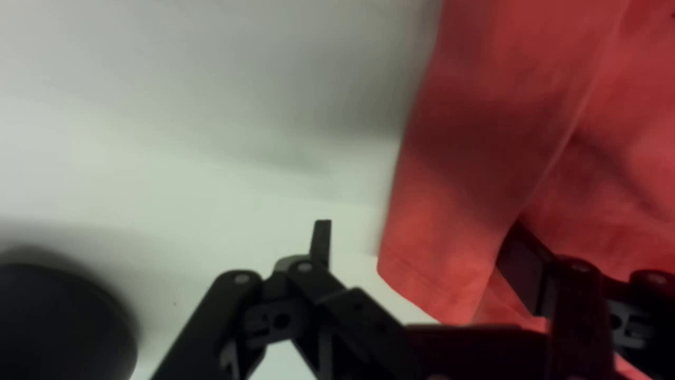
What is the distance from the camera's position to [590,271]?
11.8 centimetres

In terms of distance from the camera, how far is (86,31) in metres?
0.154

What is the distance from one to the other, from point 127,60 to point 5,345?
14.3cm

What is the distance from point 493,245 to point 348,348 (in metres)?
0.090

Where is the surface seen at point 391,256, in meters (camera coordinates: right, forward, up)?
(0.025, 0.190, -0.032)

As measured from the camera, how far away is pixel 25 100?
171 mm

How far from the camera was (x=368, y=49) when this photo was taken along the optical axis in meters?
0.151

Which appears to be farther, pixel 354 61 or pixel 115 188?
pixel 115 188

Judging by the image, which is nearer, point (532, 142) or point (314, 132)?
point (532, 142)

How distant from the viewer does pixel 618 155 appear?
0.137 meters

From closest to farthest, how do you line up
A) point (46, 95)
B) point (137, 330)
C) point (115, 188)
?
point (46, 95), point (115, 188), point (137, 330)

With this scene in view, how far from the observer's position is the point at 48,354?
0.188 metres

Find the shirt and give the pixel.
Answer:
(448, 211)

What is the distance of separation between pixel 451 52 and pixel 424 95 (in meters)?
0.021

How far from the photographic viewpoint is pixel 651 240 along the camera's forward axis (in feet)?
0.476

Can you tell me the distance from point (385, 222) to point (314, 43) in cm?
9.2

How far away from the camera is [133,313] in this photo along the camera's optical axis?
24.2 cm

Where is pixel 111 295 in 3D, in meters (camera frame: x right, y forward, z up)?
(-0.138, 0.234, -0.063)
